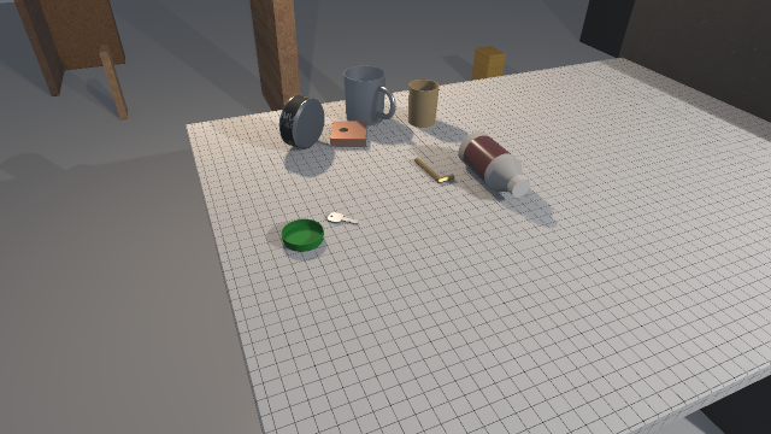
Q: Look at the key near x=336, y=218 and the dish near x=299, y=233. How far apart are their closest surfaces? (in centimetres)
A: 2
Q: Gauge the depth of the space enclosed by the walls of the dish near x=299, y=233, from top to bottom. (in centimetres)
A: 1
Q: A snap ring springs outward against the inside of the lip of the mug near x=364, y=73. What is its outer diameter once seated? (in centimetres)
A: 7
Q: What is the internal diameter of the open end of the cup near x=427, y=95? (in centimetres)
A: 5
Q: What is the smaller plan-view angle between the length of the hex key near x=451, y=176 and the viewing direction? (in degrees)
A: 30
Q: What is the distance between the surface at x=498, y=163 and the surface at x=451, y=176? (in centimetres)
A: 8
